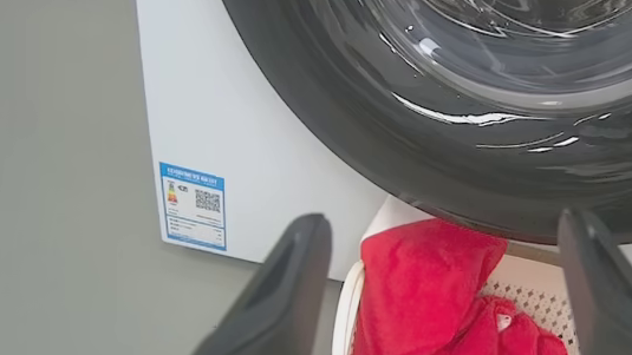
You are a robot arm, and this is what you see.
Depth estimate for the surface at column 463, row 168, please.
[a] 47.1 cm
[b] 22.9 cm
[a] 47.1 cm
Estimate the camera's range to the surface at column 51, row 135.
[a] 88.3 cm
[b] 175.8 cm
[a] 88.3 cm
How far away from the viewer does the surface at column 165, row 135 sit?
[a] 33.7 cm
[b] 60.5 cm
[b] 60.5 cm
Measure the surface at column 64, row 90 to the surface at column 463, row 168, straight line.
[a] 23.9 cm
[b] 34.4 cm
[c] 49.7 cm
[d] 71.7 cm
[d] 71.7 cm
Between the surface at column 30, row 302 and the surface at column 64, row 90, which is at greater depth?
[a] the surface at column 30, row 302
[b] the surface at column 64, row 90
[b] the surface at column 64, row 90
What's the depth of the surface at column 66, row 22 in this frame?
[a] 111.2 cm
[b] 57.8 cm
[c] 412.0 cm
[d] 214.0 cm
[a] 111.2 cm
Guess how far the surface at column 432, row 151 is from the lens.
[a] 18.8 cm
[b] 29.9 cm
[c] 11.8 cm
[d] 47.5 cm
[d] 47.5 cm
